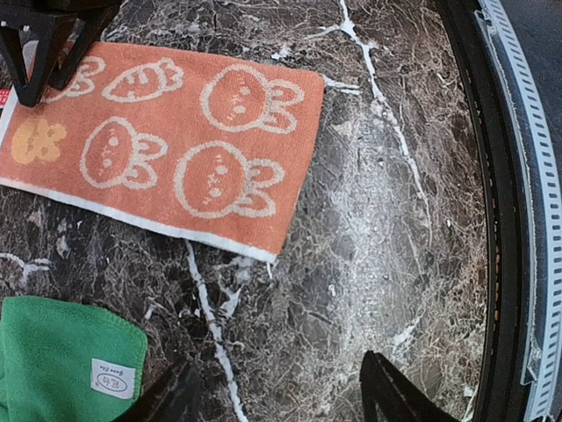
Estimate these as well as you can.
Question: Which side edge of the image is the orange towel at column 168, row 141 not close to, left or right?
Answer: right

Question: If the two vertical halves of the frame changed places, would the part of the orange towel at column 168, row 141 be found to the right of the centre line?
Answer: yes

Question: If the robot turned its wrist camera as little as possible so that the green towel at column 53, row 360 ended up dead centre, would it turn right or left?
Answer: left

